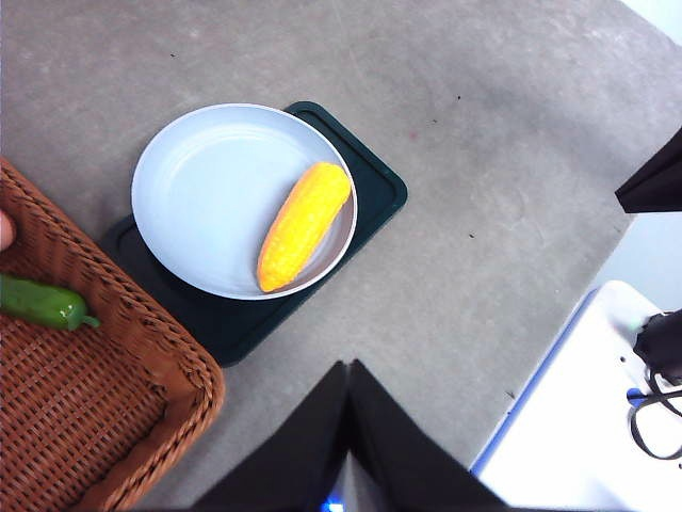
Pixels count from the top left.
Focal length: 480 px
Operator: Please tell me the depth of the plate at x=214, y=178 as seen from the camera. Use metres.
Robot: 0.479 m
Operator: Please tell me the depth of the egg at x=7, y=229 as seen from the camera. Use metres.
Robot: 0.381 m
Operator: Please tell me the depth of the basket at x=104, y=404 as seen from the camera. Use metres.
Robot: 0.369 m
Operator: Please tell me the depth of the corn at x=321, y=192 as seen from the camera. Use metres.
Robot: 0.452 m
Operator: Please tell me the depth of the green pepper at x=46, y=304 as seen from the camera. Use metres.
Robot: 0.357 m
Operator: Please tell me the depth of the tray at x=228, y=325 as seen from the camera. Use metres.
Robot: 0.423 m
